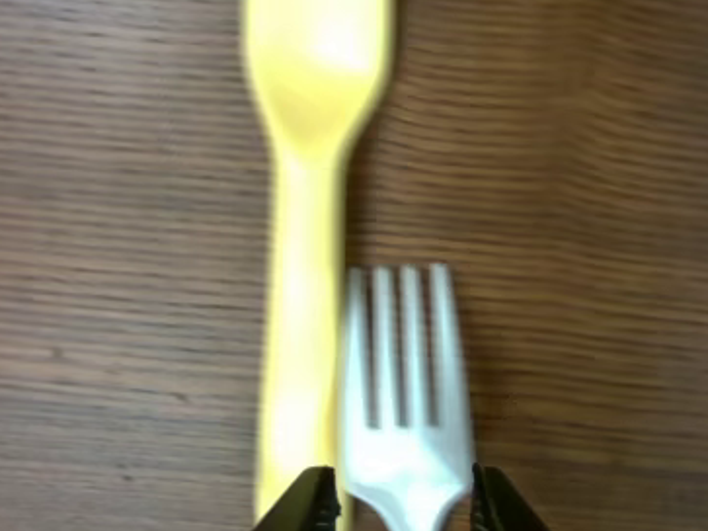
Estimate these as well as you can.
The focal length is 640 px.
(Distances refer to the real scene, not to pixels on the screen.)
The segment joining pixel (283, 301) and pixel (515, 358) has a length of 5cm.
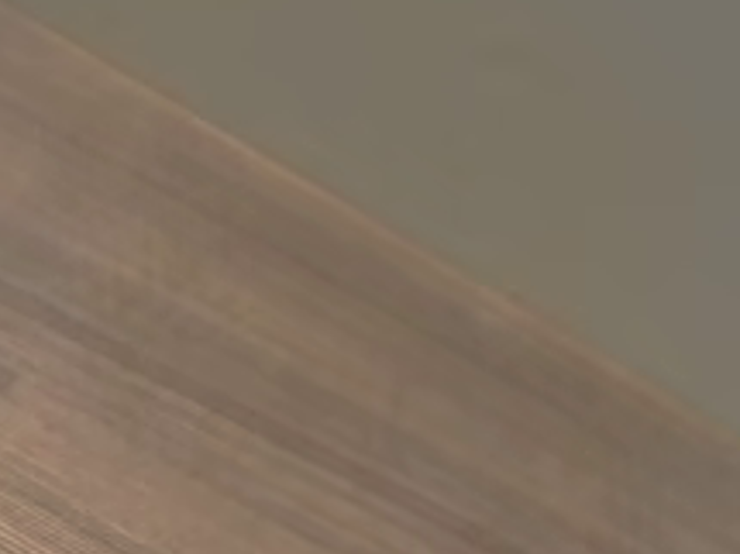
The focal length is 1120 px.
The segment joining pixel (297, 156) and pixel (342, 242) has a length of 7cm.
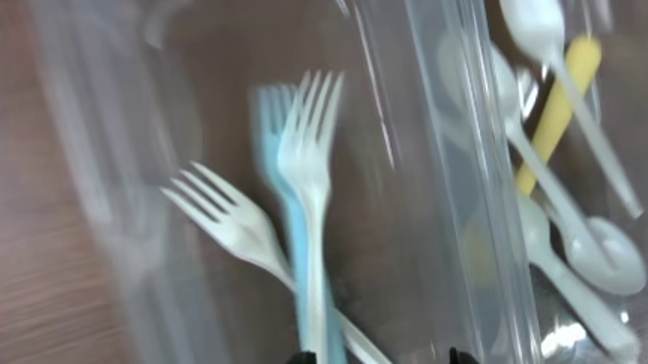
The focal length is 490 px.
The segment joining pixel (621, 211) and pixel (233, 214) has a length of 24cm.
